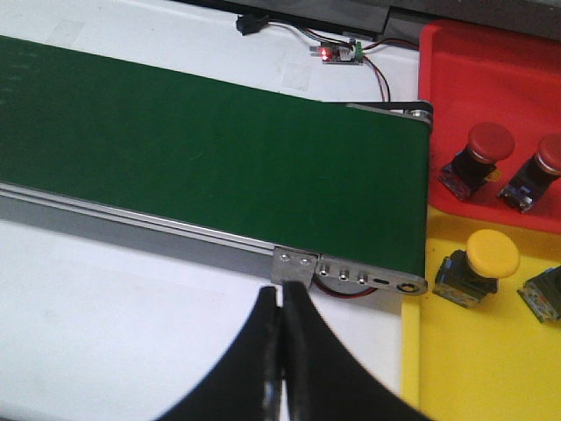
### Compared with the spot now at the image centre, does the red button near (489,139) slip out of the picture later or earlier when the camera turns left?
Earlier

### If you spun the picture half a turn, which of the red button near (489,139) or the yellow button near (493,256) would sit lower in the frame?
The red button

### To line up the gripper with the red button near (489,139), which way, left or right, should the red button near (489,139) be moved in the camera's view?
Left

### If rows were numbered upward starting from the bottom edge, which of the yellow button near (493,256) or the red button near (489,139) would be in a lower-numbered row?
The yellow button

